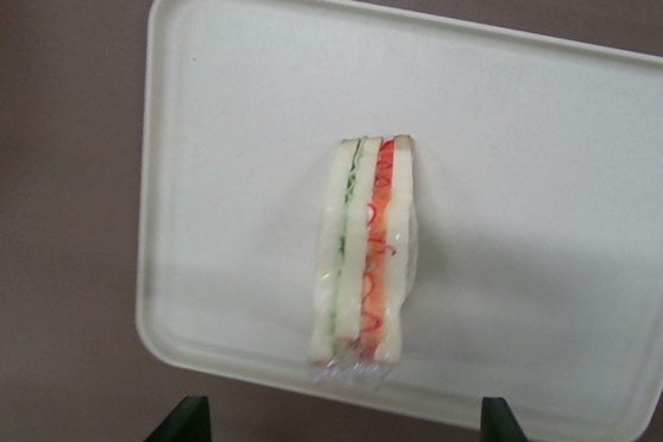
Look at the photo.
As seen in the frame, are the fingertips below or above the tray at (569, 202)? Below.
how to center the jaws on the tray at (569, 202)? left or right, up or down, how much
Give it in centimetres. Right by 13.5 centimeters and up by 6.3 centimeters.
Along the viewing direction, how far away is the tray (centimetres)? 30.1 centimeters.
